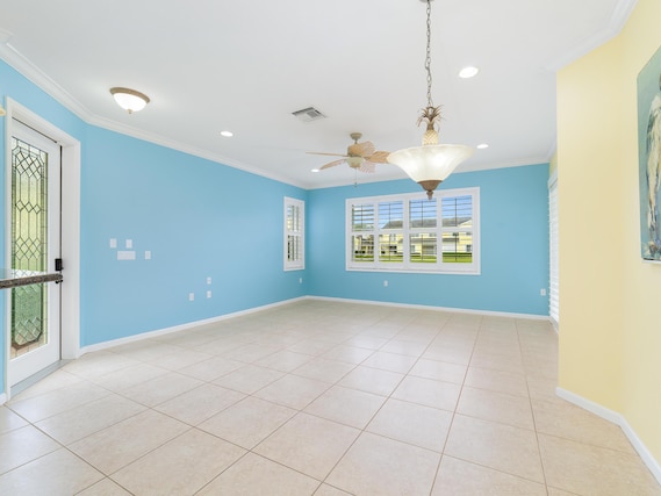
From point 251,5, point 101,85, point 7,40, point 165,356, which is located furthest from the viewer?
point 165,356

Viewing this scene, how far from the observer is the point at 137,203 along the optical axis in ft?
13.2

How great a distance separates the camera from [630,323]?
184 centimetres

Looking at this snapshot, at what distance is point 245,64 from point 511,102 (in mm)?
2683

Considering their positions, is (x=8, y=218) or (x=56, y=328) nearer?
(x=8, y=218)

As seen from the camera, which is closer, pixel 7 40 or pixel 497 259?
pixel 7 40

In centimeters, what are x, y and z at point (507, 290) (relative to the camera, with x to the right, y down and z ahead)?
(320, 77, 514)

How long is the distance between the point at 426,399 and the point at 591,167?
220 cm

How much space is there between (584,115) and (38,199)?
5061 mm

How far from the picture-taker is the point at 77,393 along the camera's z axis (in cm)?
260

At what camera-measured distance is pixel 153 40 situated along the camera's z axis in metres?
2.23

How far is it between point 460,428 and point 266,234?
191 inches

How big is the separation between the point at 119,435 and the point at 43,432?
1.71ft

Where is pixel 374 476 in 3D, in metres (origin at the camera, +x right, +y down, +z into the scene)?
(0.24, 1.24, 1.57)

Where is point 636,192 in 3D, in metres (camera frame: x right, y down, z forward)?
(1.92, -0.35, 1.75)

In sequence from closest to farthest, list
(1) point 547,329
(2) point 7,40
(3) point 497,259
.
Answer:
(2) point 7,40 → (1) point 547,329 → (3) point 497,259

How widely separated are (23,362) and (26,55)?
2673mm

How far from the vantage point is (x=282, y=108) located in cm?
327

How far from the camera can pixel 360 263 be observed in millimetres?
6702

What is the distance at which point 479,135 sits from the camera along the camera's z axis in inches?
153

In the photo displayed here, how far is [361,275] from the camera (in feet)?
21.8

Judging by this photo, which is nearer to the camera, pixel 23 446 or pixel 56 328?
pixel 23 446

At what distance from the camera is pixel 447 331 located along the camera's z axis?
433 cm
